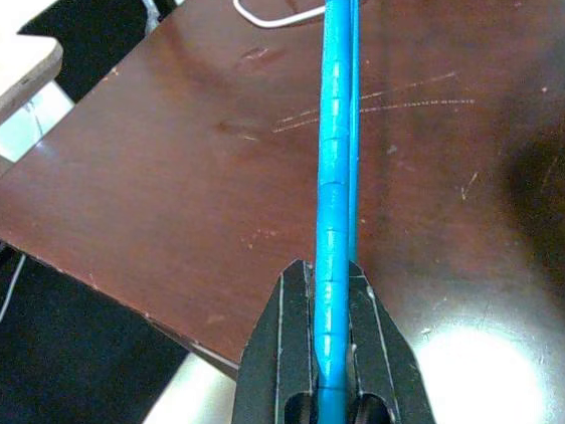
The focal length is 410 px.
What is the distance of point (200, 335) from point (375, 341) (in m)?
0.137

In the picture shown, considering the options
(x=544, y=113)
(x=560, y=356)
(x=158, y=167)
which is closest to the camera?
(x=560, y=356)

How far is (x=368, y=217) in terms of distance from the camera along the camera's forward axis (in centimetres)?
20.3

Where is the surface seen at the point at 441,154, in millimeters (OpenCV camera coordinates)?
(82, -30, 214)

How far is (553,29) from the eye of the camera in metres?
0.244

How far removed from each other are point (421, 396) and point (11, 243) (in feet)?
1.000

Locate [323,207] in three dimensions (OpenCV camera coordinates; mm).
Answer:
(9, -1, 93)

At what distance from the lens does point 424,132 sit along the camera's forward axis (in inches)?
8.93

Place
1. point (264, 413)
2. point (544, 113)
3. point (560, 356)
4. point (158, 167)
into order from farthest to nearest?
point (158, 167), point (544, 113), point (560, 356), point (264, 413)

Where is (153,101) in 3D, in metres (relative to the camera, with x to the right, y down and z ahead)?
(-0.105, -0.089, 0.339)

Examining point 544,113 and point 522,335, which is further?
point 544,113

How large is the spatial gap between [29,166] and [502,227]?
0.347m

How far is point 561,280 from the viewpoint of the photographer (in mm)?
160

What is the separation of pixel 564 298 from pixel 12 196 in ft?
1.184

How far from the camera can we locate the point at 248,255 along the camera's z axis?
0.216 metres

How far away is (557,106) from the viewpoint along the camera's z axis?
210 mm

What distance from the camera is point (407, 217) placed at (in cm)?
19.8

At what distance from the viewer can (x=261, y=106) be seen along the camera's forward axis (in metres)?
0.288

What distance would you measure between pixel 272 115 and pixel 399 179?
0.105m

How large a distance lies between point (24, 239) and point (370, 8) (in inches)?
11.88

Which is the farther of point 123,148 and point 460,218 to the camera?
point 123,148

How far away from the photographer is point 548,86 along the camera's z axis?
21.9cm

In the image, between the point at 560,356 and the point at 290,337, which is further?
the point at 560,356
